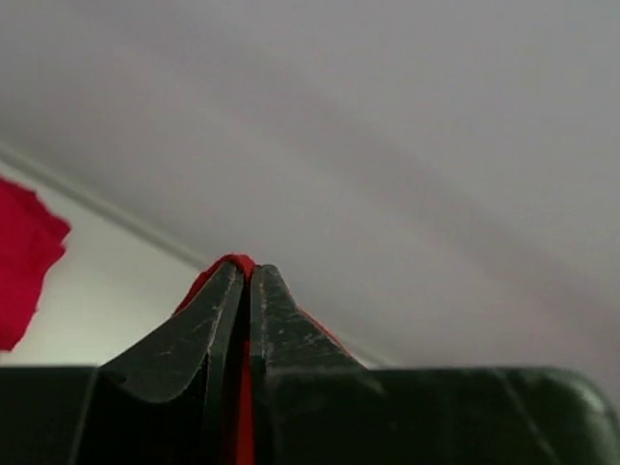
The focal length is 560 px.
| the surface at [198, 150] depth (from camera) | 0.70 meters |
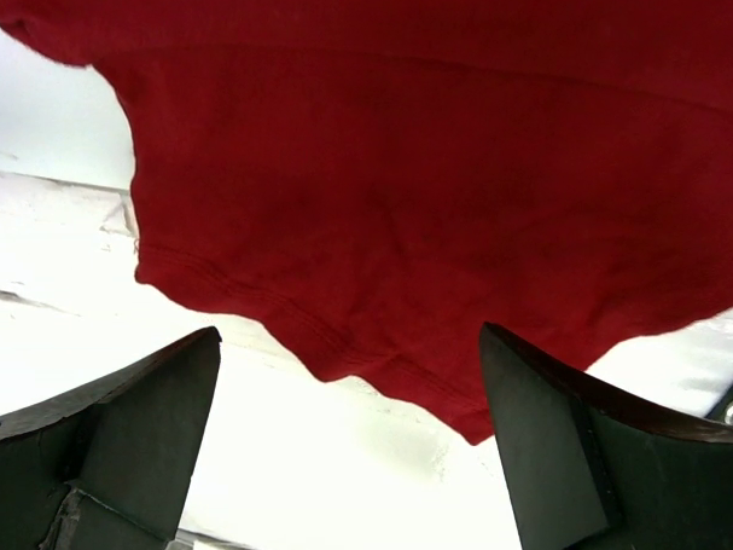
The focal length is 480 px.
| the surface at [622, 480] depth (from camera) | 0.07 meters |
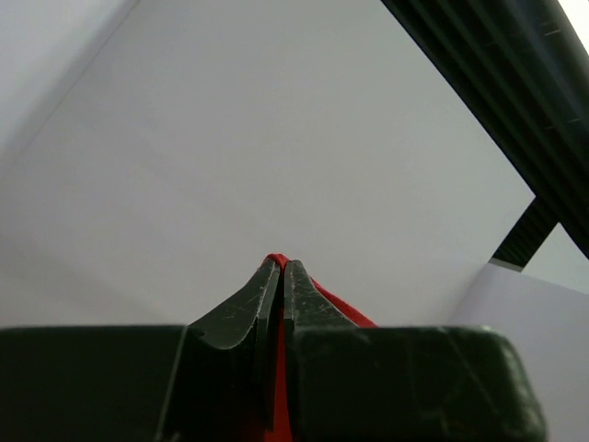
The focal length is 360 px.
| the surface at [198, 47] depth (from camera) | 0.75 meters |
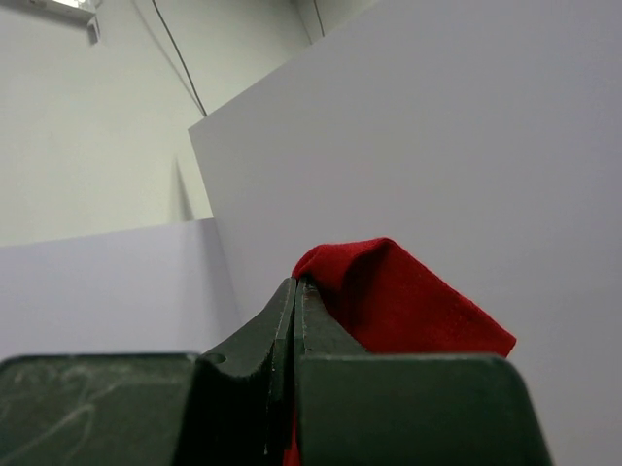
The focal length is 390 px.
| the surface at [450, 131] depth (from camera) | 0.66 meters |
